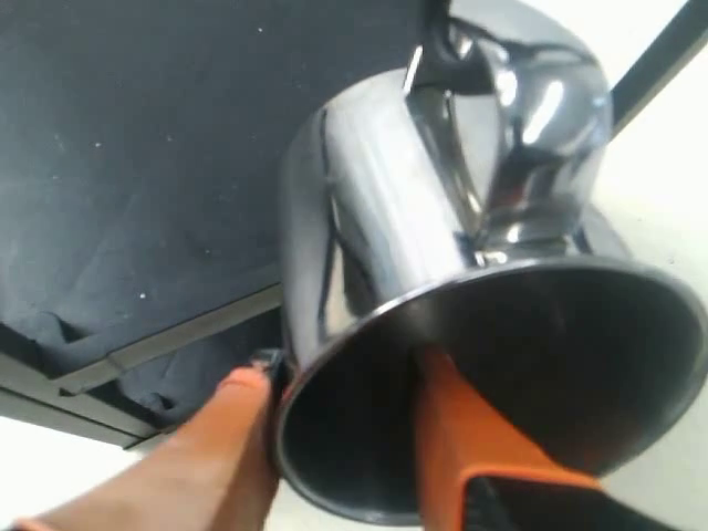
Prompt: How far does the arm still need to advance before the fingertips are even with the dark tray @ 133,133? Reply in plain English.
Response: 10 cm ahead.

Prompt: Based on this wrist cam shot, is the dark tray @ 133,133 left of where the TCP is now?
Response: yes

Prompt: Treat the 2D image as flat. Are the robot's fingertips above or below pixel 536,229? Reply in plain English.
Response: In the 2D image, the robot's fingertips are below pixel 536,229.

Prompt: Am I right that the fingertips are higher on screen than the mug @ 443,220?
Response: No.

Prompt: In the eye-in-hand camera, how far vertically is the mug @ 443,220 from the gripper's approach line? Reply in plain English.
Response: That's 5 cm up, gripper frame.

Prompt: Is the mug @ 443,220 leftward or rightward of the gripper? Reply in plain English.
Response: right

